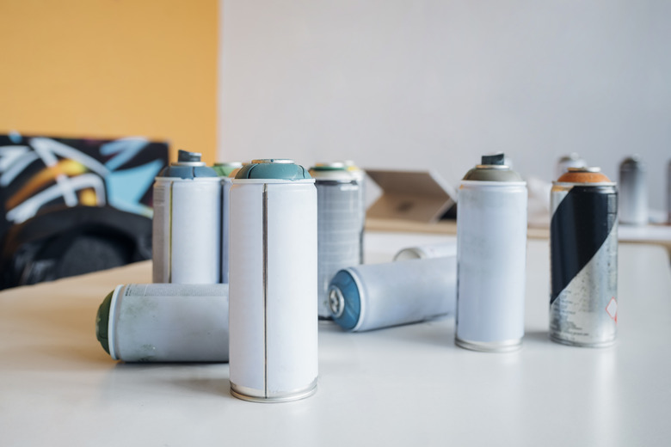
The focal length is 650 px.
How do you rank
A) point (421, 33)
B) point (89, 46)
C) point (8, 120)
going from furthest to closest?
1. point (421, 33)
2. point (89, 46)
3. point (8, 120)

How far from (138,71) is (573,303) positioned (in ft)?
10.7

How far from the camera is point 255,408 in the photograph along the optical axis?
21.9 inches

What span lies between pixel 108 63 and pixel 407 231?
2081mm

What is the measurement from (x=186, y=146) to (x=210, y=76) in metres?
0.64

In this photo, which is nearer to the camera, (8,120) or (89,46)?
(8,120)

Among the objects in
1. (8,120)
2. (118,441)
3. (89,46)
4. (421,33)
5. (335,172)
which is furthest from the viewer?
(421,33)

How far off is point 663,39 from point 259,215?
151 inches

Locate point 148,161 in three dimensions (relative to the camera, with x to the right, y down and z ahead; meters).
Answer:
(-0.97, -0.32, 3.36)

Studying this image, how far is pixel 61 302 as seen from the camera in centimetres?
97

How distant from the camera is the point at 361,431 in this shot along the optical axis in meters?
0.51

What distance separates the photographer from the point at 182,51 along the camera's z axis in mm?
4016

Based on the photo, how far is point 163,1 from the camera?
12.3 feet

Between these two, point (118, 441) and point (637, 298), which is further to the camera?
point (637, 298)

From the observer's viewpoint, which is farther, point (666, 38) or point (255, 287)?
point (666, 38)

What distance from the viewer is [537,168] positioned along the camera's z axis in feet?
12.9

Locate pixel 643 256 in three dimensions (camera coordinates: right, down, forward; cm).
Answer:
(73, 8, 154)

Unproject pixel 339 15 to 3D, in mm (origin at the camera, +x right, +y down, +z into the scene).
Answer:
(26, -1385, 4305)

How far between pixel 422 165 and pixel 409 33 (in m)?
0.86

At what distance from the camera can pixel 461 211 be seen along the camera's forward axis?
759 millimetres

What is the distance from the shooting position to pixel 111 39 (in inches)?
132

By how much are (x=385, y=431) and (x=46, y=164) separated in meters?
2.63

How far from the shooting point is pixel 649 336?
836 millimetres
